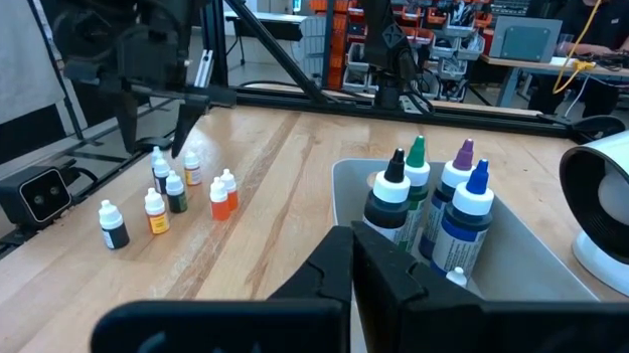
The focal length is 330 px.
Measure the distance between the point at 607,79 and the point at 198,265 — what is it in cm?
257.3

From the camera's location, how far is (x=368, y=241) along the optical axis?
0.087m

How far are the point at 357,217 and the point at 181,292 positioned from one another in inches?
6.96

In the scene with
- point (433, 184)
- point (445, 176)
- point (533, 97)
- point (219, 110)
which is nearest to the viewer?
point (445, 176)

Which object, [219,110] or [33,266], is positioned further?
[219,110]

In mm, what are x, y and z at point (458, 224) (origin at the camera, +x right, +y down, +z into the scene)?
(109, 37, 245)

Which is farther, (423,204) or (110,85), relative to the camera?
(110,85)

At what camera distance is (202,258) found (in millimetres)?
300

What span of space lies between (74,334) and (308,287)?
0.835 feet

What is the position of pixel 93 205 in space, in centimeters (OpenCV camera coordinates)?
(-24.7, 3.3, 36.3)

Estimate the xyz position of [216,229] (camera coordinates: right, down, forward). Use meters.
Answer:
(-0.101, 0.055, 0.337)

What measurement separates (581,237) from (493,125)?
1.146 feet

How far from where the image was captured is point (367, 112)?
657 mm

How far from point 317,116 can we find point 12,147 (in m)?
2.212

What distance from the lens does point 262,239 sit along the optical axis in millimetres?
328

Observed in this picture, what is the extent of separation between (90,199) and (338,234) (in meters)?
0.384

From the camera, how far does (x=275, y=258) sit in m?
0.305

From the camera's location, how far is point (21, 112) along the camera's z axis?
1955 millimetres

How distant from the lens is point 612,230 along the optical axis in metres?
0.285

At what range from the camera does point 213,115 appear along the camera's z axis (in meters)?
0.628

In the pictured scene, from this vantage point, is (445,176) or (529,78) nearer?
(445,176)

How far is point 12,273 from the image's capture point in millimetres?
275

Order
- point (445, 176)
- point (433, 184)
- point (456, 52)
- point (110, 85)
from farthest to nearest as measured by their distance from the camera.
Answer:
point (456, 52) → point (110, 85) → point (433, 184) → point (445, 176)
